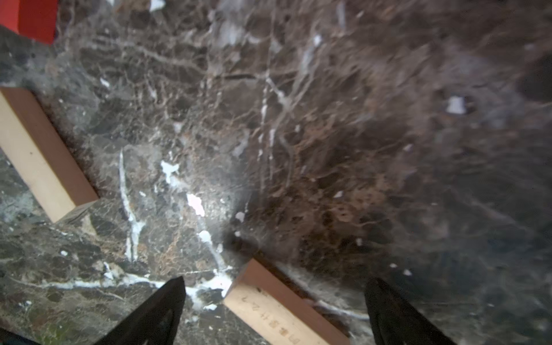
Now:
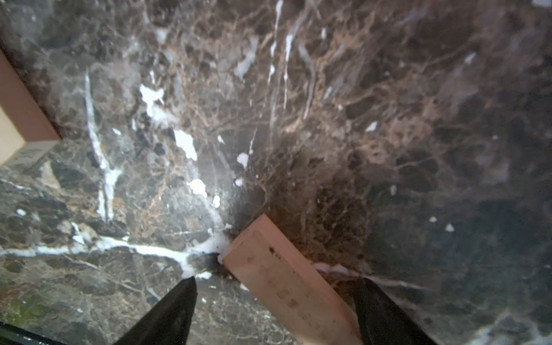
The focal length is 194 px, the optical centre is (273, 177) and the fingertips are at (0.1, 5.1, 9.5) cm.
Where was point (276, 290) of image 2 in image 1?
[268, 321]
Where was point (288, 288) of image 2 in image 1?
[277, 319]
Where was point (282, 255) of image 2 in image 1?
[269, 293]
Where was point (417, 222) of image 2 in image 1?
[381, 267]
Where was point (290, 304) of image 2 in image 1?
[281, 332]
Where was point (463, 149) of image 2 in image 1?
[410, 212]
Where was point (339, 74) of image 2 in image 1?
[311, 157]
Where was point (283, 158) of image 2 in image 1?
[271, 216]
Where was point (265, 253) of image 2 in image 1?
[254, 291]
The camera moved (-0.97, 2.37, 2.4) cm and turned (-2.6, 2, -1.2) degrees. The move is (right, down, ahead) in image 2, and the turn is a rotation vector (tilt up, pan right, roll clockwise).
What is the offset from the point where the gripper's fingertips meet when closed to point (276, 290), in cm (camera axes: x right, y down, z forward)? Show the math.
Match in image 1: (268, 321)
Lens distortion: small, but non-square pixels can throw off triangulation
Depth ≈ 8.8 cm
Right of the camera ≈ 0.2 cm
Down from the camera ≈ 4.8 cm
From the fingertips = (right, down, depth) − fingertips = (0.2, 4.8, 8.8) − (0.1, 5.1, 9.5) = (0.1, -0.3, -0.7) cm
Is that point where the fingertips would close? yes
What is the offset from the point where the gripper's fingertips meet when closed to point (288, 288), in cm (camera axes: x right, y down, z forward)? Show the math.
Match in image 1: (277, 319)
Lens distortion: small
Corrected for the turn = (277, 319) rotated by (2.6, -2, 1.2) degrees = (267, 306)
Parallax in x = 267 − 288 = -21 px
Pixels from centre = 267 − 273 = -6 px
Depth = (focal length × move right − pixels from centre × move ahead) ÷ parallax = (194 × (-0.97) − (-6) × 2.4) ÷ (-21) = (-188.18 − (-14.4)) ÷ (-21) = -173.78 ÷ (-21) = 8.3 cm
Right of the camera ≈ 0.6 cm
Down from the camera ≈ 4.5 cm
From the fingertips = (right, down, depth) − fingertips = (0.6, 4.5, 8.3) − (0.1, 5.1, 9.5) = (0.5, -0.6, -1.2) cm
Is that point where the fingertips would close? maybe
